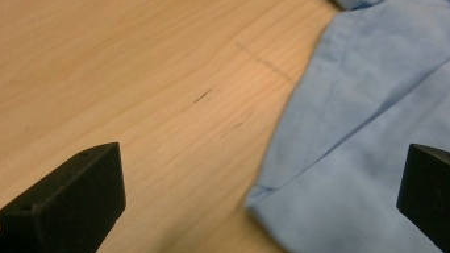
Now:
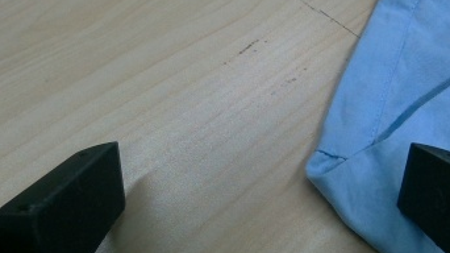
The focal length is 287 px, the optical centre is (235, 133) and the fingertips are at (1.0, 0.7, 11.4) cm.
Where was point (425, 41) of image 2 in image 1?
[348, 89]
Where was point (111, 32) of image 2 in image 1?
[85, 84]
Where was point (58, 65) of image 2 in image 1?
[37, 115]
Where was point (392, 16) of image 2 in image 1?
[323, 67]
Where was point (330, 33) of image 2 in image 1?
[273, 82]
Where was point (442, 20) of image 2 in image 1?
[363, 70]
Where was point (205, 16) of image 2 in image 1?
[167, 68]
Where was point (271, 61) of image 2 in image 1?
[222, 108]
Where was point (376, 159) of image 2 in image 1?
[304, 191]
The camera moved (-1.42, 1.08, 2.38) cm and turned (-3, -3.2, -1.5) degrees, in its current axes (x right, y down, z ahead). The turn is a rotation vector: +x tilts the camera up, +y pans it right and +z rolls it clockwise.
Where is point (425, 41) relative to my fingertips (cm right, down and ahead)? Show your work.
In image 1: (348, 89)
Lens distortion: small
Corrected for the turn = (348, 89) rotated by (3, 3.2, 1.5) degrees = (369, 76)
Disparity in x = 369 - 425 = -56 px
Pixels from centre = 369 - 235 = 134 px
Depth = (focal length * move right - pixels from centre * move ahead) / disparity = (287 * (-1.42) - 134 * 2.38) / (-56) = (-407.54 - 318.92) / (-56) = -726.46 / (-56) = 13.0 cm
Right of the camera = (x - centre x) * depth / focal length = (425 - 235) * 13.0 / 287 = 8.6 cm
Down from the camera = (y - centre y) * depth / focal length = (41 - 133) * 13.0 / 287 = -4.2 cm
Offset = (right, down, depth) - fingertips = (8.6, -4.2, 13.0) - (1.0, 0.7, 11.4) = (7.6, -4.9, 1.6) cm
If I closed now, would that point be between the fingertips? no
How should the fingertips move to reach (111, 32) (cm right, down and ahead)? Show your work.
In image 1: (85, 84)
Lens distortion: small
Corrected for the turn = (85, 84) rotated by (3, 3.2, 1.5) degrees = (105, 66)
Disparity in y = 66 - 32 = 34 px
Pixels from centre = 66 - 133 = -67 px
Depth = (focal length * move down - pixels from centre * move ahead) / disparity = (287 * 1.08 - (-67) * 2.38) / 34 = (309.96 - (-159.46)) / 34 = 469.42 / 34 = 13.8 cm
Right of the camera = (x - centre x) * depth / focal length = (111 - 235) * 13.8 / 287 = -6.0 cm
Down from the camera = (y - centre y) * depth / focal length = (32 - 133) * 13.8 / 287 = -4.9 cm
Offset = (right, down, depth) - fingertips = (-6.0, -4.9, 13.8) - (1.0, 0.7, 11.4) = (-7.0, -5.6, 2.4) cm
If I closed now, would that point be between the fingertips? no
